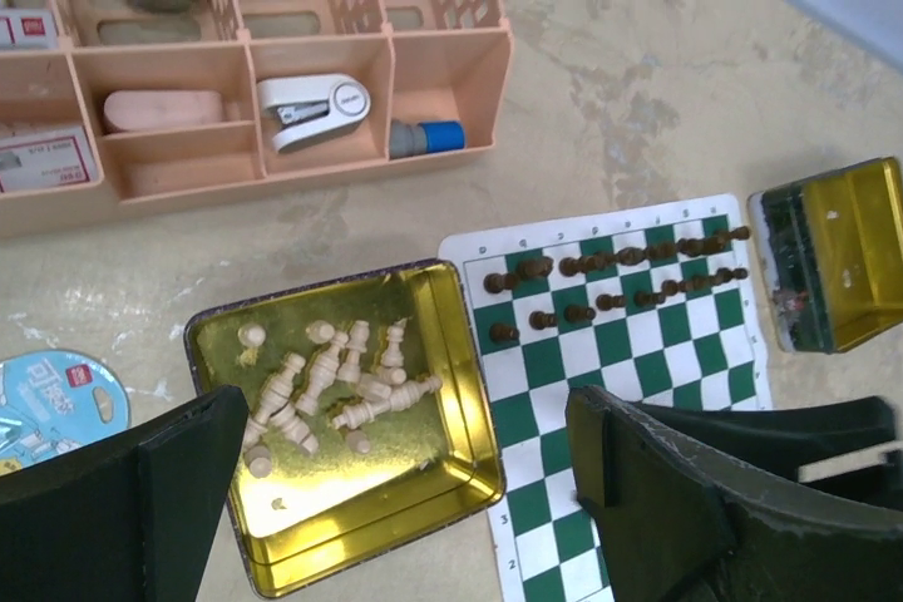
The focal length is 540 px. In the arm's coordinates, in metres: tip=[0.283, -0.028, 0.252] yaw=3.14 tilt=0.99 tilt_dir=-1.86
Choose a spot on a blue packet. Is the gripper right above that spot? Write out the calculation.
Blue packet: pixel (14, 408)
Where the gripper would land: (294, 374)
Error right in the image ≈ -0.152 m
Error up in the image ≈ -0.019 m
Image right, in the arm's axes = (cos(yaw), sin(yaw)) = (cos(3.14), sin(3.14)) = (-1.000, 0.002)
Image up, in the arm's axes = (-sin(yaw), cos(yaw)) = (-0.002, -1.000)
Move = error right * image right + error up * image up = -0.152 * (-1.000, 0.002) + (-0.019) * (-0.002, -1.000) = (0.152, 0.019) m
Goal = tip + move = (0.283, -0.028) + (0.152, 0.019) = (0.435, -0.009) m
Length of the move = sqrt(0.152^2 + 0.019^2) = 0.153 m
Lined up (within 0.02 m)? 0.153 >= 0.02, so no
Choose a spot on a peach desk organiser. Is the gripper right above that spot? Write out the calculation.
Peach desk organiser: pixel (202, 151)
Where the gripper would land: (294, 374)
Error right in the image ≈ -0.060 m
Error up in the image ≈ 0.133 m
Image right, in the arm's axes = (cos(yaw), sin(yaw)) = (cos(3.14), sin(3.14)) = (-1.000, 0.002)
Image up, in the arm's axes = (-sin(yaw), cos(yaw)) = (-0.002, -1.000)
Move = error right * image right + error up * image up = -0.060 * (-1.000, 0.002) + 0.133 * (-0.002, -1.000) = (0.060, -0.133) m
Goal = tip + move = (0.283, -0.028) + (0.060, -0.133) = (0.343, -0.161) m
Length of the move = sqrt(0.060^2 + (-0.133)^2) = 0.146 m
Lined up (within 0.02 m)? 0.146 >= 0.02, so no
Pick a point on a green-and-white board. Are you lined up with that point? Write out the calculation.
Green-and-white board: pixel (641, 364)
Where the gripper would land: (294, 374)
Error right in the image ≈ 0.303 m
Error up in the image ≈ 0.005 m
Image right, in the arm's axes = (cos(yaw), sin(yaw)) = (cos(3.14), sin(3.14)) = (-1.000, 0.002)
Image up, in the arm's axes = (-sin(yaw), cos(yaw)) = (-0.002, -1.000)
Move = error right * image right + error up * image up = 0.303 * (-1.000, 0.002) + 0.005 * (-0.002, -1.000) = (-0.303, -0.004) m
Goal = tip + move = (0.283, -0.028) + (-0.303, -0.004) = (-0.020, -0.032) m
Length of the move = sqrt((-0.303)^2 + (-0.004)^2) = 0.303 m
Lined up (within 0.02 m)? 0.303 >= 0.02, so no
